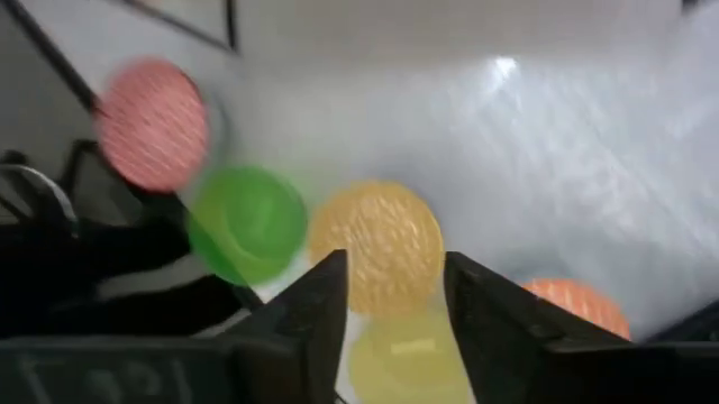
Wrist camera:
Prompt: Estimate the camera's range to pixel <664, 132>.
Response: 31.1 cm.

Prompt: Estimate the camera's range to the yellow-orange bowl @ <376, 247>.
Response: 31.4 cm.

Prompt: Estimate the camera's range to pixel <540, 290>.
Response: 28.9 cm.

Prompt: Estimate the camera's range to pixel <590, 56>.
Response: 31.3 cm.

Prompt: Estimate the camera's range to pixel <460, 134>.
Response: 34.1 cm.

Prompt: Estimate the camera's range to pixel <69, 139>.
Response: 41.7 cm.

